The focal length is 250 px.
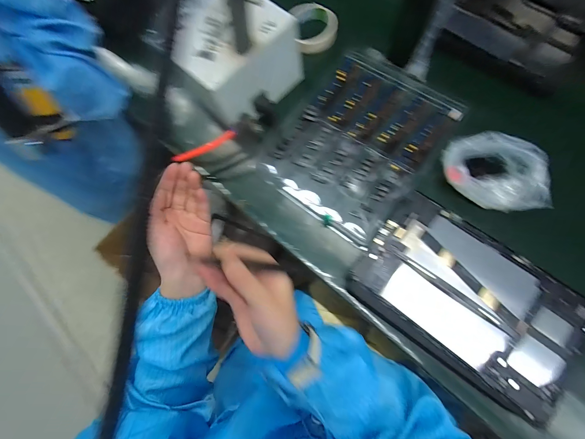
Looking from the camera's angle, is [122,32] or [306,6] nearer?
[306,6]

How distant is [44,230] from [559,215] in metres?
2.017

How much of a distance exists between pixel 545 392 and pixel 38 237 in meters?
1.896

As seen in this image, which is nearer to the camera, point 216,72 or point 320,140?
point 216,72

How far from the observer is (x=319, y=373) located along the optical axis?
0.238 metres

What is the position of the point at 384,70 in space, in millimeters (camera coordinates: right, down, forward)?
(153, -247, 408)

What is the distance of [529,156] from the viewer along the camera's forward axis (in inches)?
12.03

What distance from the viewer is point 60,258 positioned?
1.404m

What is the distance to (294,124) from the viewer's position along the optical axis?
1.335 ft

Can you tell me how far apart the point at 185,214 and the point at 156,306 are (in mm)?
106

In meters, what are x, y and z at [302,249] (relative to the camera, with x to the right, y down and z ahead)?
(0.015, 0.044, 0.366)

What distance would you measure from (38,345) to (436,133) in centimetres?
179.6

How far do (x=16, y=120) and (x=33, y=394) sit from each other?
5.173ft

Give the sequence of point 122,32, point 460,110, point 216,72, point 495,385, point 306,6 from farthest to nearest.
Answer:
point 122,32 > point 306,6 > point 460,110 > point 216,72 > point 495,385

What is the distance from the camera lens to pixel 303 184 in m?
0.381

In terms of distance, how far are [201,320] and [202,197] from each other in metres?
0.141

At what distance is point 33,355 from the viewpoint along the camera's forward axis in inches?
45.62

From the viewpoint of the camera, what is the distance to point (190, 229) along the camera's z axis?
295 millimetres

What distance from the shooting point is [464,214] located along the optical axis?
35.8 cm

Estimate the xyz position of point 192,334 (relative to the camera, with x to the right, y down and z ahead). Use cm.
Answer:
(-11.2, 12.9, 27.6)

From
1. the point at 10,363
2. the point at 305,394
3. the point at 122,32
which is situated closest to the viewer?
the point at 305,394

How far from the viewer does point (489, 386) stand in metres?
0.274

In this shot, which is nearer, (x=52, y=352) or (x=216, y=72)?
(x=216, y=72)
